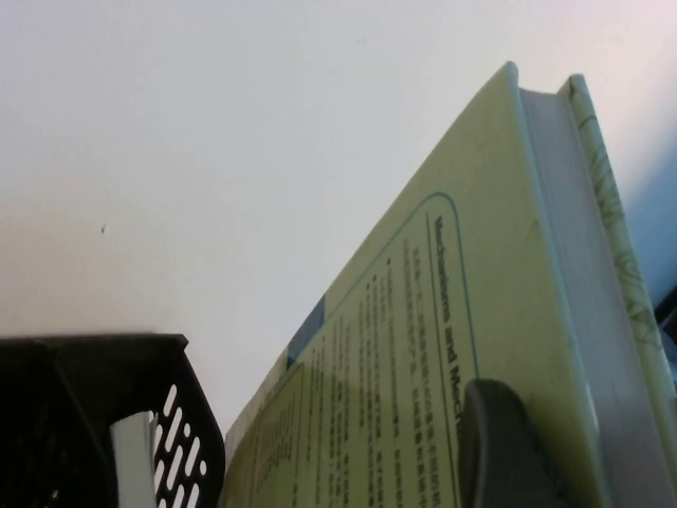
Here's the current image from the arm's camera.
Does the point at (572,119) sit beyond the 8.4 centimeters mark from the camera?
(A) Yes
(B) No
(A)

Find the depth of the point at (214,30).
(A) 34 centimeters
(B) 54 centimeters
(A)

For this image, determine the depth of the point at (179,114).
(A) 57 centimeters
(B) 35 centimeters
(B)

Work out how far the point at (433,31) is from the camera's viewpoint.
(A) 42 centimeters
(B) 9 centimeters
(C) 20 centimeters
(D) 4 centimeters
(A)

Distance of the point at (214,30) relative to the point at (67,224)?
(A) 9 centimeters
(B) 13 centimeters
(B)

How far is the point at (256,129) from where the picture was taken?
(A) 108 centimeters
(B) 39 centimeters
(C) 180 centimeters
(D) 65 centimeters
(B)

Checking: how far is the point at (143,144) from my camera right now?
(A) 75 centimeters
(B) 35 centimeters
(C) 17 centimeters
(B)

